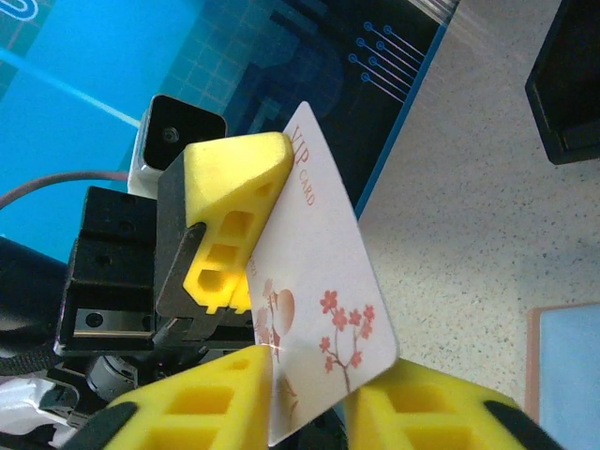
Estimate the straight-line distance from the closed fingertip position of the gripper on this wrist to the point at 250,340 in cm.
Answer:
7.1

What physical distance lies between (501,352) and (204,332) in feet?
0.827

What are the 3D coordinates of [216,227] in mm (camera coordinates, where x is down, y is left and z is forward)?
(0, 26, 114)

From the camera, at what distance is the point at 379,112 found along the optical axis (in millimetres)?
747

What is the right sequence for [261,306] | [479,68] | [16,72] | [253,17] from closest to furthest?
[261,306], [479,68], [16,72], [253,17]

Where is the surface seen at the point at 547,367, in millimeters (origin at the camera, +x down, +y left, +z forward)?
(94, -166, 245)

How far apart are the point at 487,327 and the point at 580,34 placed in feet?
0.812

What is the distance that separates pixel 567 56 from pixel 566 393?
0.813ft

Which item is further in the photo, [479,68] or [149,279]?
[479,68]

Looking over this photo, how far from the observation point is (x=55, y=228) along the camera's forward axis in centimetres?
59.9

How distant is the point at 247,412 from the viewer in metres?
0.064

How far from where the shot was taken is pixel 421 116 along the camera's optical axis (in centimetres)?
62.8

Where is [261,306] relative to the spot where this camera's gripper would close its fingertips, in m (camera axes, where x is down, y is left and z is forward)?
(-0.011, 0.014, 0.020)

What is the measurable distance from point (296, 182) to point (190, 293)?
0.175ft

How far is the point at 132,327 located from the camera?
14.5cm

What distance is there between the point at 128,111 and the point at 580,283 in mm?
655

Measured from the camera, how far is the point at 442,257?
0.407 metres

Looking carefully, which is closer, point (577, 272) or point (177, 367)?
point (177, 367)

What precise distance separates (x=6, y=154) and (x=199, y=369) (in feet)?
2.243

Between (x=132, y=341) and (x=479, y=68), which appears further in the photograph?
(x=479, y=68)

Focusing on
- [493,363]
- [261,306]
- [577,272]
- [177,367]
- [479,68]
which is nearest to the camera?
[261,306]

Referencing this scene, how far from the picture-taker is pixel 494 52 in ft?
1.660

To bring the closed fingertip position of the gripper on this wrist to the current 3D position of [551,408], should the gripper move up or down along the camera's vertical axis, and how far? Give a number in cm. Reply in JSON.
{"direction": "down", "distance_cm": 8.0}

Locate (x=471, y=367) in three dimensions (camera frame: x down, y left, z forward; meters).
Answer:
(0.116, -0.143, 0.306)

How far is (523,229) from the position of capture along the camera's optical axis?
323 mm

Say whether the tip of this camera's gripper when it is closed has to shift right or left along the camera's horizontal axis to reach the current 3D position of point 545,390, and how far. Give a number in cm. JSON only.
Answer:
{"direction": "right", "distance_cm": 16.0}

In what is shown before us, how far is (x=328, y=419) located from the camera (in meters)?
0.436
